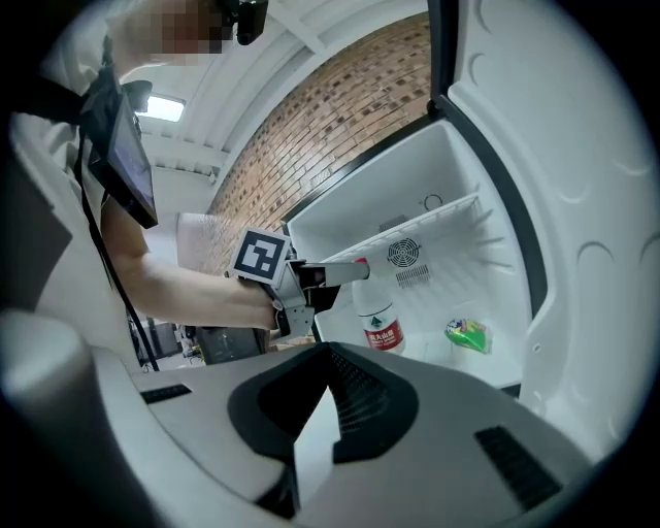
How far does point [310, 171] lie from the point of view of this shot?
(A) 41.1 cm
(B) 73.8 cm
B
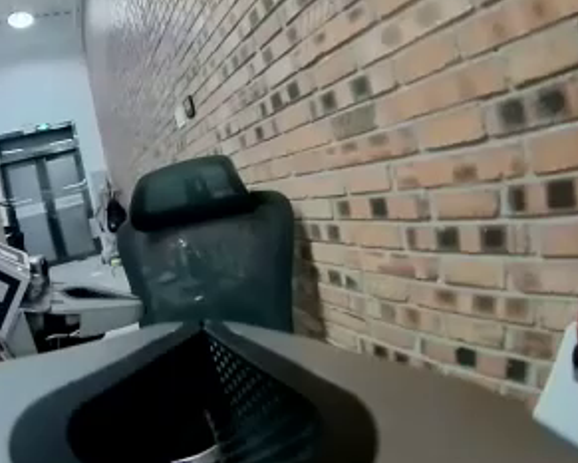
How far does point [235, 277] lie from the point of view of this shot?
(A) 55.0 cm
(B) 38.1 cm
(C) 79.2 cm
C
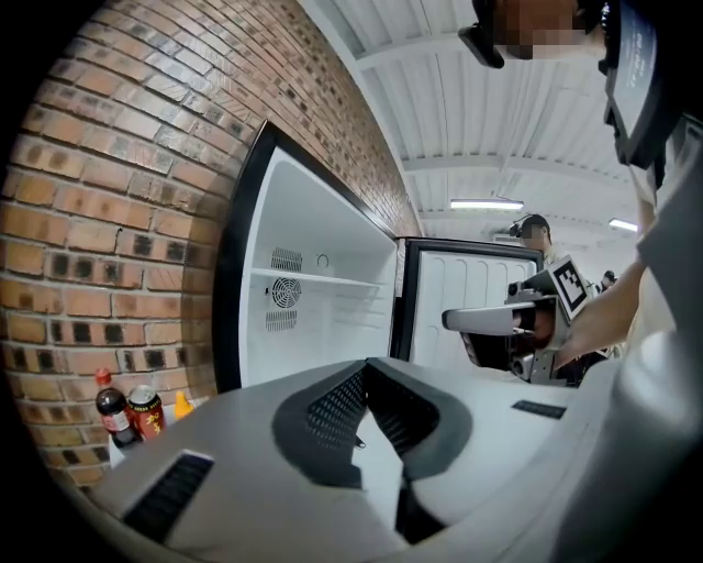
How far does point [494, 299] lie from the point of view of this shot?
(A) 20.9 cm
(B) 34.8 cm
B
